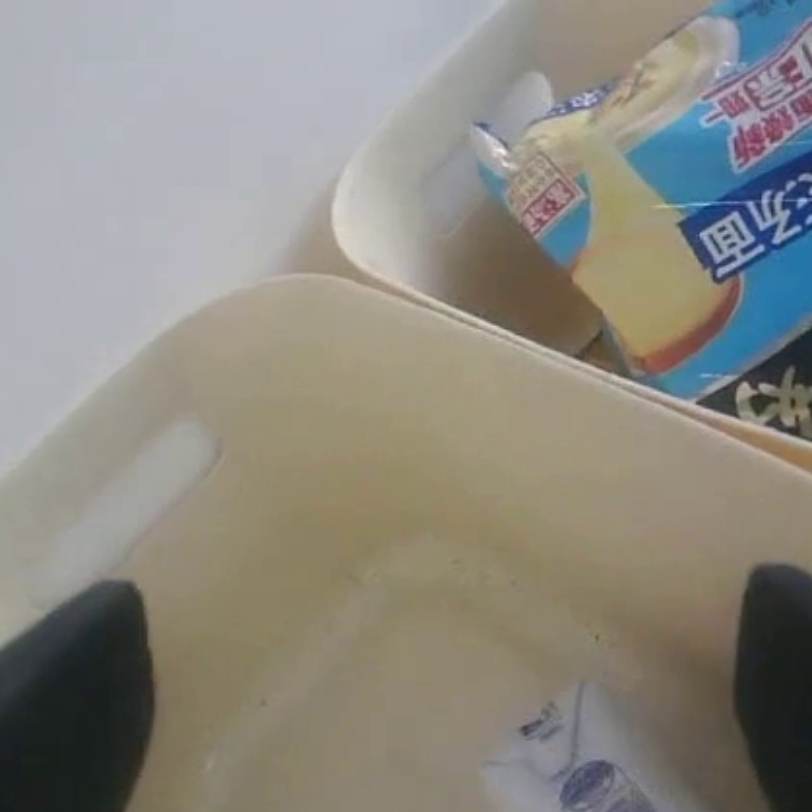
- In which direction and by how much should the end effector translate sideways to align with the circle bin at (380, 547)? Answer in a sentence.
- Centering the tool tip on the circle bin at (380, 547) calls for a sideways translation of 27 millimetres to the left.
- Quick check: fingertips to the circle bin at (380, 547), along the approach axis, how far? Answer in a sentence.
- Along the gripper's pointing direction, the circle bin at (380, 547) lies ahead of the fingertips by 232 millimetres.
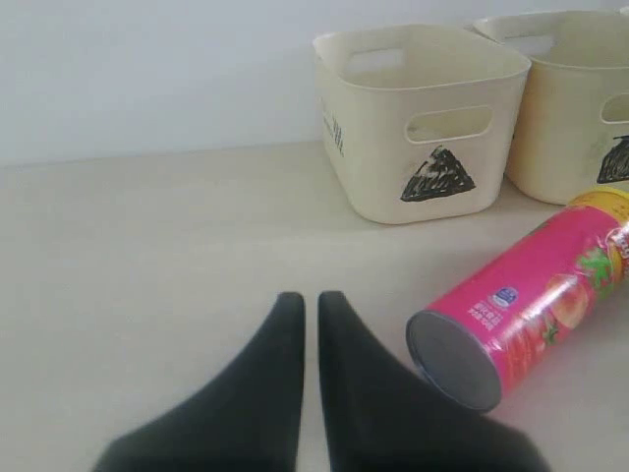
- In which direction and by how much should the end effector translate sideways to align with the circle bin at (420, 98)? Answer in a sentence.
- Centering the tool tip on the circle bin at (420, 98) calls for a sideways translation of 86 millimetres to the right.
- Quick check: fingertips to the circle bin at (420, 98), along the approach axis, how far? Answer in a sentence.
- Along the gripper's pointing direction, the circle bin at (420, 98) lies ahead of the fingertips by 303 millimetres.
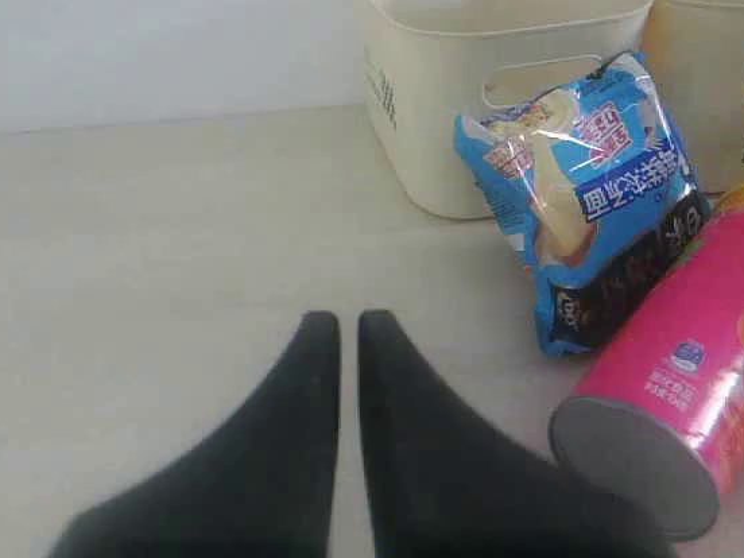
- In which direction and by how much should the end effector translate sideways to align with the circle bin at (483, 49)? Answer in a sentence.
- Centering the tool tip on the circle bin at (483, 49) calls for a sideways translation of 77 millimetres to the right.
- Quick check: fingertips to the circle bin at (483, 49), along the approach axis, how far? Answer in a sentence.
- Along the gripper's pointing direction, the circle bin at (483, 49) lies ahead of the fingertips by 303 millimetres.
